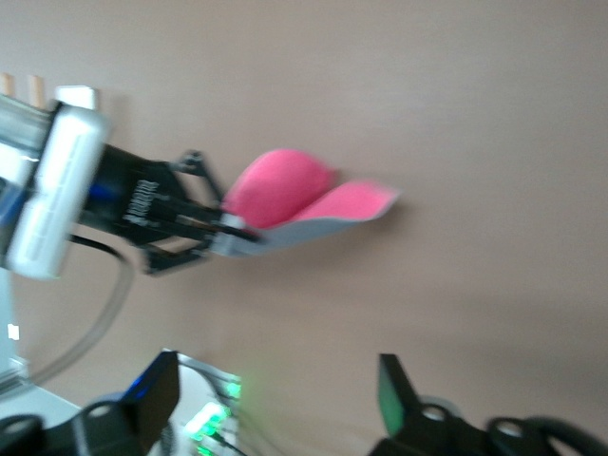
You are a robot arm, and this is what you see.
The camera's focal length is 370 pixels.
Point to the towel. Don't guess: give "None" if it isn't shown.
(x=295, y=185)
